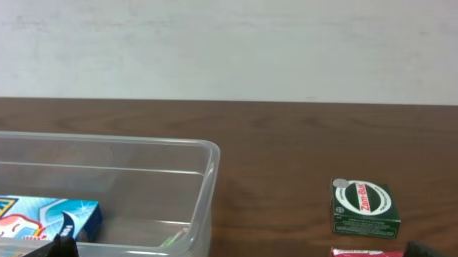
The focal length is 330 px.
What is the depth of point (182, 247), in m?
0.197
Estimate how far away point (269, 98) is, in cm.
60.2
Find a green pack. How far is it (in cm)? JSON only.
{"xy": [365, 212], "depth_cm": 31.6}
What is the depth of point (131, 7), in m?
0.530
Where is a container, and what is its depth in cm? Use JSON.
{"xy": [147, 176], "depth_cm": 31.2}
